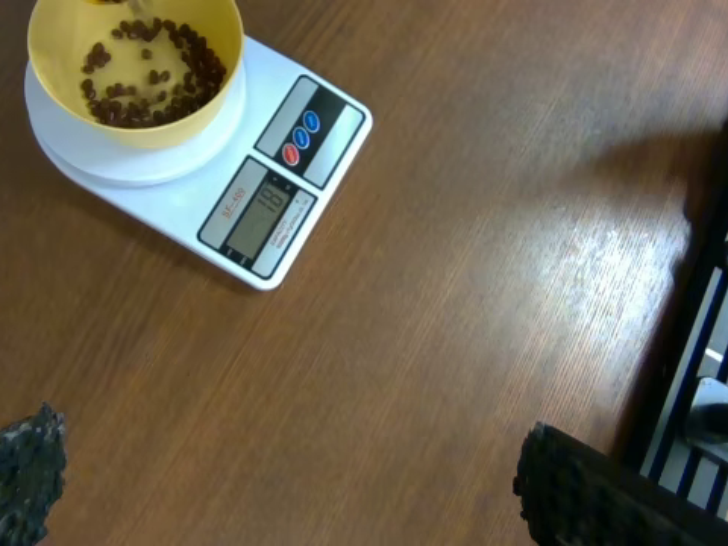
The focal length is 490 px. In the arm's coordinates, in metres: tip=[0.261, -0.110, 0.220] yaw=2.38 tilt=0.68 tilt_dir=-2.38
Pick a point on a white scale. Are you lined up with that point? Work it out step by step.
White scale: pixel (254, 175)
Spot straight below the gripper: (284, 405)
Gap right in the image ≈ -0.023 m
Gap up in the image ≈ 0.151 m
Image right, in the arm's axes = (cos(yaw), sin(yaw)) = (cos(2.38), sin(2.38)) = (-0.724, 0.690)
Image up, in the arm's axes = (-sin(yaw), cos(yaw)) = (-0.690, -0.724)
Move = gap right × image right + gap up × image up = -0.023 × (-0.724, 0.690) + 0.151 × (-0.690, -0.724) = (-0.088, -0.125) m
Goal = tip + move = (0.261, -0.110) + (-0.088, -0.125) = (0.173, -0.235) m
Distance to move = √((-0.088)² + (-0.125)²) = 0.153 m
Lined up (within 0.02 m)? 0.153 ≥ 0.02, so no
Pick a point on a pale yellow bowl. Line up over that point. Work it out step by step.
Pale yellow bowl: pixel (72, 23)
Spot straight below the gripper: (284, 405)
Gap right in the image ≈ -0.134 m
Gap up in the image ≈ 0.226 m
Image right, in the arm's axes = (cos(yaw), sin(yaw)) = (cos(2.38), sin(2.38)) = (-0.724, 0.690)
Image up, in the arm's axes = (-sin(yaw), cos(yaw)) = (-0.690, -0.724)
Move = gap right × image right + gap up × image up = -0.134 × (-0.724, 0.690) + 0.226 × (-0.690, -0.724) = (-0.059, -0.256) m
Goal = tip + move = (0.261, -0.110) + (-0.059, -0.256) = (0.202, -0.366) m
Distance to move = √((-0.059)² + (-0.256)²) = 0.263 m
Lined up already (within 0.02 m)? 0.263 ≥ 0.02, so no
